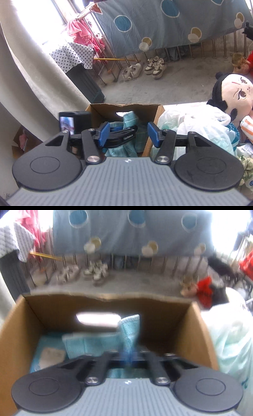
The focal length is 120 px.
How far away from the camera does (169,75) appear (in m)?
1.293

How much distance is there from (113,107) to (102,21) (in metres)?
1.446

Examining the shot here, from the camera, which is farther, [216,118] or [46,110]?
[46,110]

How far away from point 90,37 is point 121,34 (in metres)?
0.575

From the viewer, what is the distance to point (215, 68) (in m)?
1.022

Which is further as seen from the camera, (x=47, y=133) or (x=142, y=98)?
(x=142, y=98)

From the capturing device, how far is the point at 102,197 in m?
0.037

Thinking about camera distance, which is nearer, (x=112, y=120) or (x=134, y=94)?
(x=112, y=120)

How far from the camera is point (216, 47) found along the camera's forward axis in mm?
1024

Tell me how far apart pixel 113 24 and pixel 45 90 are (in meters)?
1.189

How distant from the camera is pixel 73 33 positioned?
1.510 metres

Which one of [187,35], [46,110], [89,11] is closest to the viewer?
[46,110]

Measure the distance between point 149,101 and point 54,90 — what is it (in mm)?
858

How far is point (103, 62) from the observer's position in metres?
1.816

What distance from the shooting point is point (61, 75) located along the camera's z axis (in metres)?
0.724

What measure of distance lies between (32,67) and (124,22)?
1175 millimetres

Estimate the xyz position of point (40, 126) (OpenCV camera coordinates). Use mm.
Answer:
(-640, 189, 679)

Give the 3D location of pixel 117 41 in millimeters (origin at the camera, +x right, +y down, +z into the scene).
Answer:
(-148, -815, 1494)

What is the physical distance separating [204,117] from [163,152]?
17.9 centimetres

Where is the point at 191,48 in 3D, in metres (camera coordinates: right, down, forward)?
(0.795, -0.644, 1.222)

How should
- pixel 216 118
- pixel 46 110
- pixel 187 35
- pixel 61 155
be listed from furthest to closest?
pixel 187 35, pixel 46 110, pixel 216 118, pixel 61 155

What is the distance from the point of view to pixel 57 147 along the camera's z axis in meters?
0.068

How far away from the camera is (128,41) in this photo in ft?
4.698
